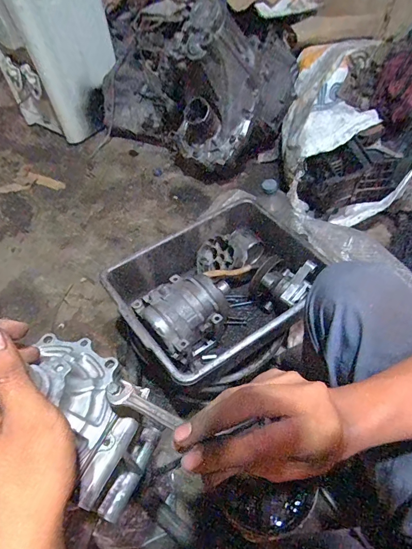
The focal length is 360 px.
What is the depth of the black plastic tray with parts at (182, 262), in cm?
75.9
